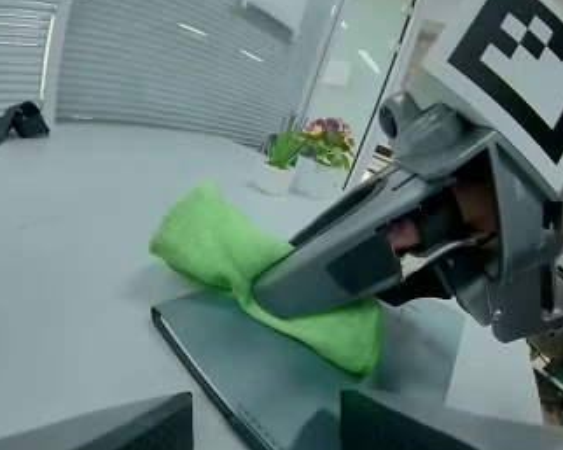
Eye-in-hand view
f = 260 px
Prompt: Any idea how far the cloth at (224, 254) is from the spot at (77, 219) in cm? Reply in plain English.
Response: 16.2 cm

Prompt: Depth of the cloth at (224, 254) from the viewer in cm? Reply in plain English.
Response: About 13.8 cm.

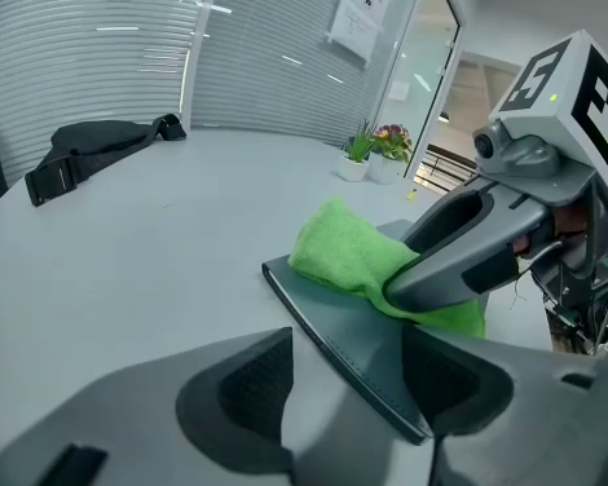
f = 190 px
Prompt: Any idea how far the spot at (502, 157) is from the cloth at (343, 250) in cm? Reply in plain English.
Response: 11.4 cm

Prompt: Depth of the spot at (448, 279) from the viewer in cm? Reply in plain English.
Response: About 8.1 cm.

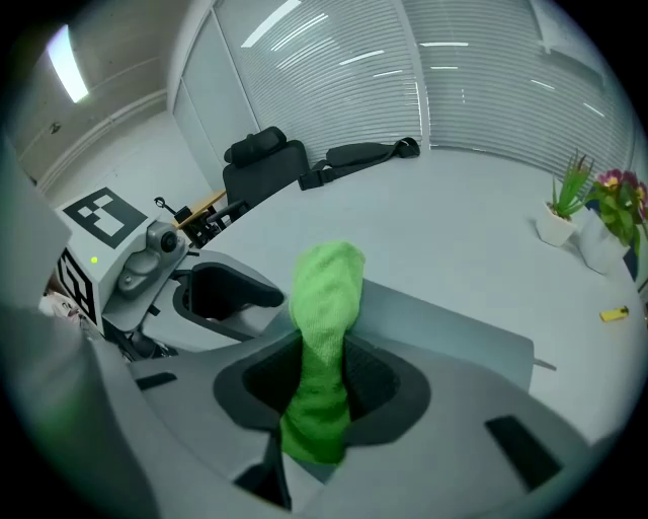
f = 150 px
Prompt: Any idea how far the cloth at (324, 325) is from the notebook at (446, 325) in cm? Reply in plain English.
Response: 9.1 cm

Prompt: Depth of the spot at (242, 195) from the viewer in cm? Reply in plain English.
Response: About 96.3 cm.

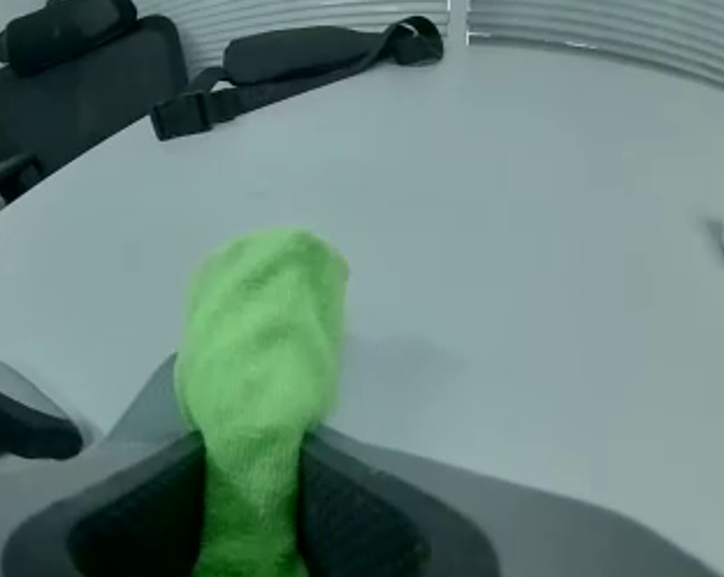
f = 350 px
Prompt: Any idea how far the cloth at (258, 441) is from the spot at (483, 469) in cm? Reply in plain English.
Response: 8.2 cm

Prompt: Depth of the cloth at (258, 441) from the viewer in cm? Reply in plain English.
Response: About 9.5 cm.

